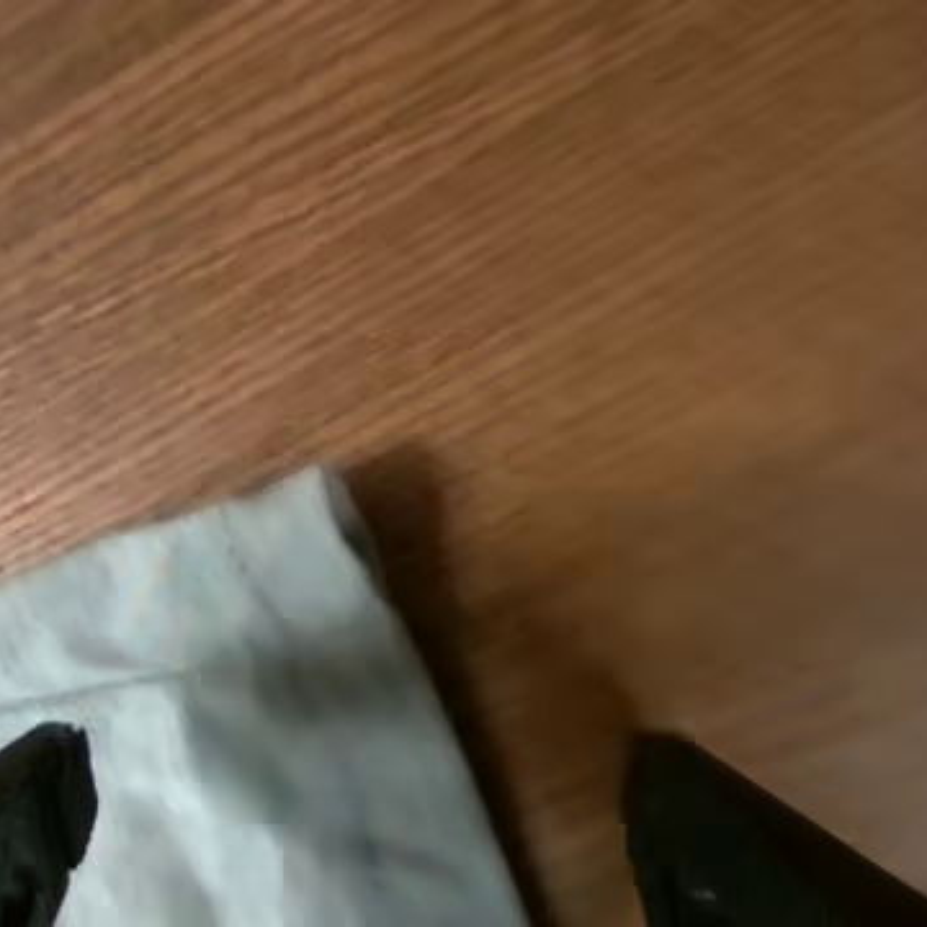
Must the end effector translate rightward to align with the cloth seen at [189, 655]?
Nope.
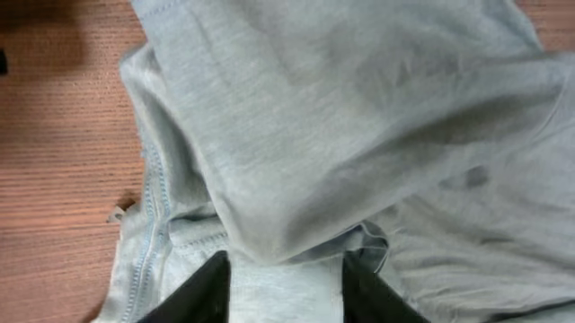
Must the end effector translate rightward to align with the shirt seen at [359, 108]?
Yep.
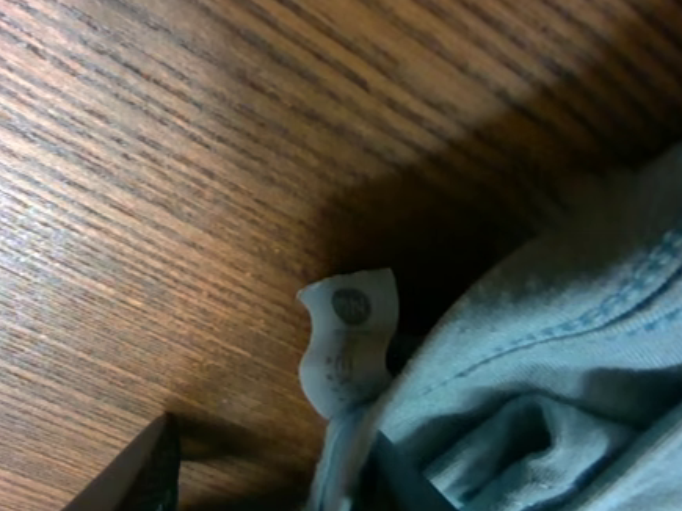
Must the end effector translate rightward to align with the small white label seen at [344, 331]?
Yep.
